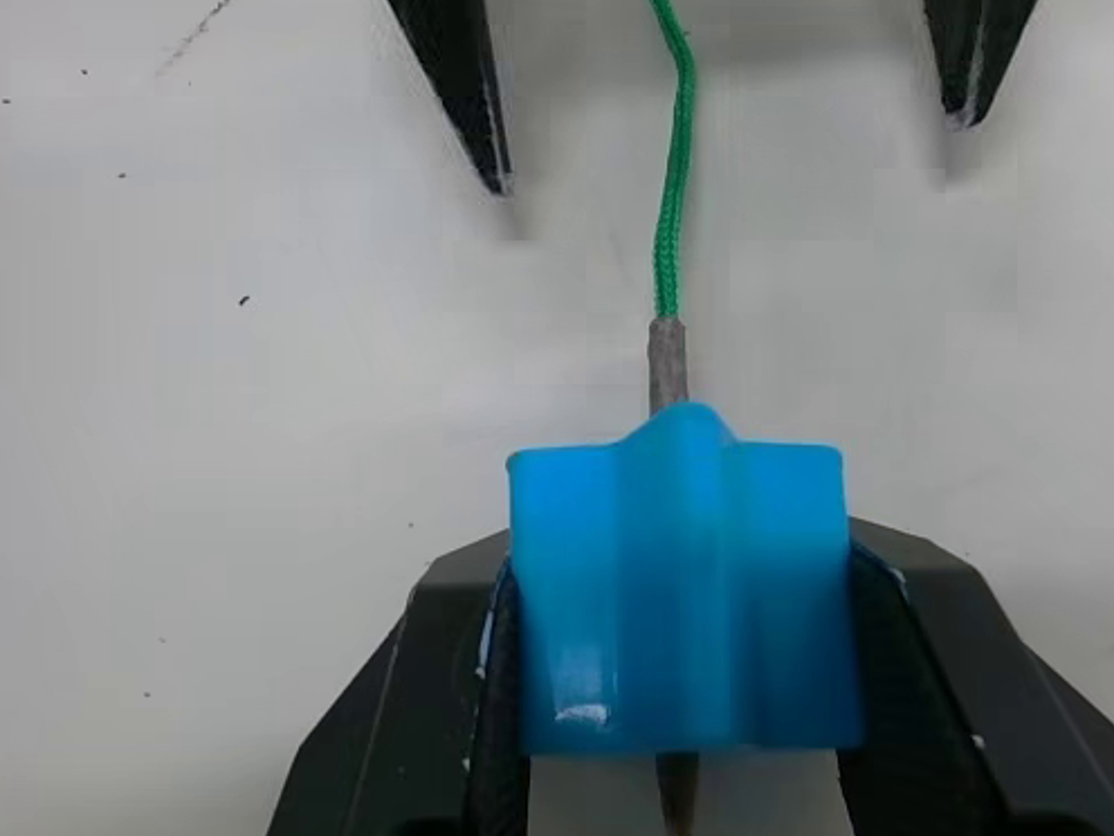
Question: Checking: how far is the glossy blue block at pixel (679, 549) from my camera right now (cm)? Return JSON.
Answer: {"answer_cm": 7.6}

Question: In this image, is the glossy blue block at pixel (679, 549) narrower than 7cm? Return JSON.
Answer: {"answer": true}

